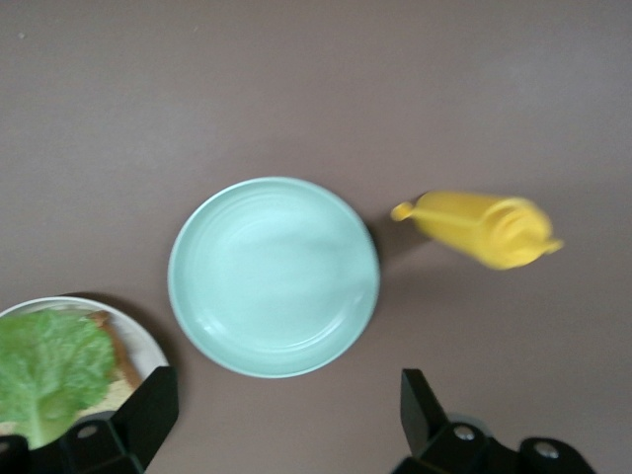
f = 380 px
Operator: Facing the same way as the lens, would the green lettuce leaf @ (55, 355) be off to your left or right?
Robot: left
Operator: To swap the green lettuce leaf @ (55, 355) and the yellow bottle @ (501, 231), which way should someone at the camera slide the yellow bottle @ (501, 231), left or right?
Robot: left
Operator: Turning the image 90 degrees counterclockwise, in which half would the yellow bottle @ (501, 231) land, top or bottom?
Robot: top
